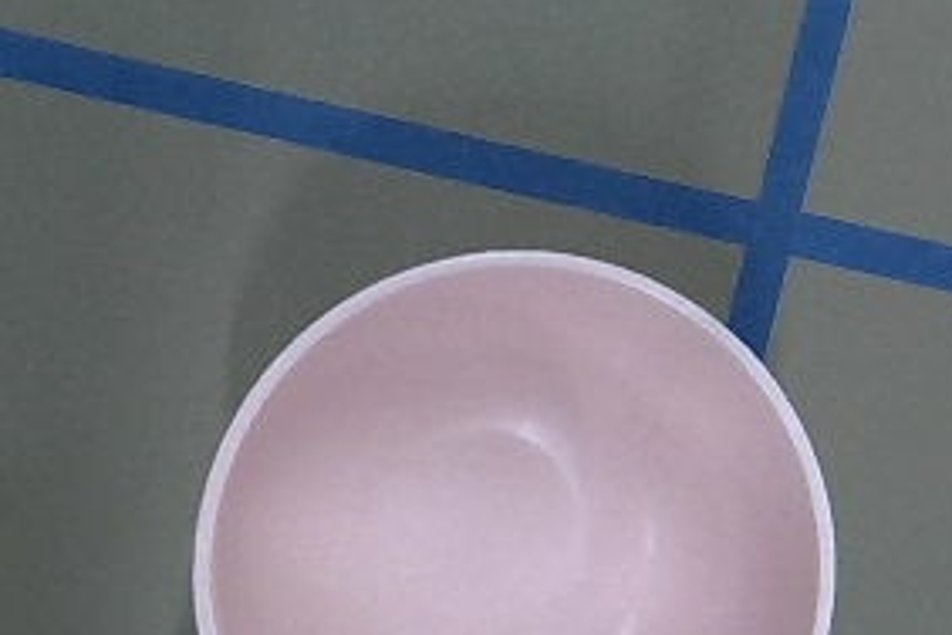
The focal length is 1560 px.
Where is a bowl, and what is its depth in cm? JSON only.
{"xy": [511, 572], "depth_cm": 34.9}
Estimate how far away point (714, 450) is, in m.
0.321
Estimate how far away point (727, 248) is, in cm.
35.6
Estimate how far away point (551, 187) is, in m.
0.353
